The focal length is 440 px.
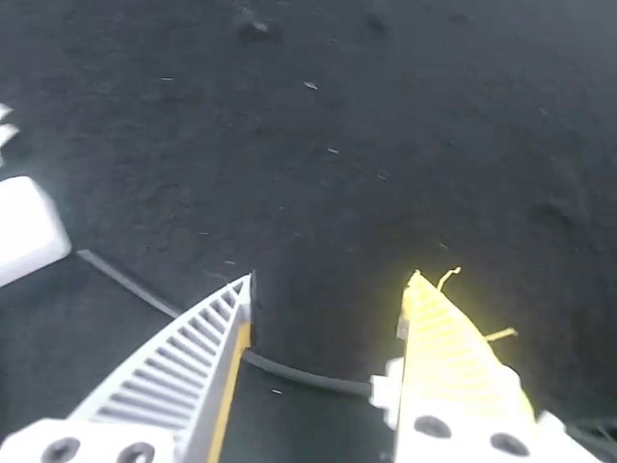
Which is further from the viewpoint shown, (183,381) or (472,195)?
(472,195)

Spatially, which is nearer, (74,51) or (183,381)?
(183,381)

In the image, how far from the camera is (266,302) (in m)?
0.189

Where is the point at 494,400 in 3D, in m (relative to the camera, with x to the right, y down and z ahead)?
(0.036, 0.032, 0.080)

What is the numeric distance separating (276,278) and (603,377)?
16.3 cm

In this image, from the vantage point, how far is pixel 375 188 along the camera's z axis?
224 mm

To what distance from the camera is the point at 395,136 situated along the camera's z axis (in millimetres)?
241

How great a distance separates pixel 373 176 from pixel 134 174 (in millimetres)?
117

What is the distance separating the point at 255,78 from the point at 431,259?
0.132 metres

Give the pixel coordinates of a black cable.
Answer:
(308, 377)

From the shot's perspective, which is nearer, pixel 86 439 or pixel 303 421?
pixel 86 439

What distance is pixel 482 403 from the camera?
0.079 m

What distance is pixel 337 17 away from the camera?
0.270 metres

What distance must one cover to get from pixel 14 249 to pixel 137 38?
13.2cm

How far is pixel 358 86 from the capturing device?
250 millimetres

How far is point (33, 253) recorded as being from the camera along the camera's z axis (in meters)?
0.159

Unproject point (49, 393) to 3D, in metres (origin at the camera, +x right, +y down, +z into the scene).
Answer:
(-0.090, 0.061, 0.159)

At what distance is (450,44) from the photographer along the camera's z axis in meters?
0.280
